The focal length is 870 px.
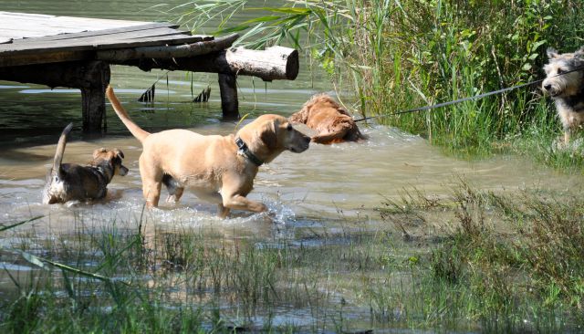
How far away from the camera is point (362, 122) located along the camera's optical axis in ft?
38.2

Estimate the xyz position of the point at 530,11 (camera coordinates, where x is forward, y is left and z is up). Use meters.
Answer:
(10.37, -2.84, 1.85)

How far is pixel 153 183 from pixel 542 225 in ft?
10.7

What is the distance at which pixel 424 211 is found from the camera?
289 inches

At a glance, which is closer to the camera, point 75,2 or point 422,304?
point 422,304

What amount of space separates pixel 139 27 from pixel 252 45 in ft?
6.17

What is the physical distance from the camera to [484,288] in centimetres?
480

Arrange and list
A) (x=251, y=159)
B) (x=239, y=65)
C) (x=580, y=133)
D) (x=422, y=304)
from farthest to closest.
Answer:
(x=239, y=65)
(x=580, y=133)
(x=251, y=159)
(x=422, y=304)

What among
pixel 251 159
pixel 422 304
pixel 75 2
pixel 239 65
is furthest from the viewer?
pixel 75 2

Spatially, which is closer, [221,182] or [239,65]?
[221,182]

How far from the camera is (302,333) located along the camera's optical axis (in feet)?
13.4

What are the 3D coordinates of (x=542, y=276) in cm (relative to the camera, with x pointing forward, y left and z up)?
(514, -148, -65)

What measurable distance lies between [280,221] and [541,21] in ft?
16.9

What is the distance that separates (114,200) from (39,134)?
3.47 m

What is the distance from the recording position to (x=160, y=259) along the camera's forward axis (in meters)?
5.45

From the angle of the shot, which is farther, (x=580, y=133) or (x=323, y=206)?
(x=580, y=133)

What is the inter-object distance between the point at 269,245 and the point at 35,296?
2342 millimetres

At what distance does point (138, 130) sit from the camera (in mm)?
7645

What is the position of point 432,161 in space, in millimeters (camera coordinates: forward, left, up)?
(9828, -1590, 67)

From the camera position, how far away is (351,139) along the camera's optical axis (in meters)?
10.7

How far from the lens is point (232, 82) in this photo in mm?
12602

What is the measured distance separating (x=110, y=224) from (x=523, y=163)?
4.73 m

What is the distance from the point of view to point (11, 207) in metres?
7.41
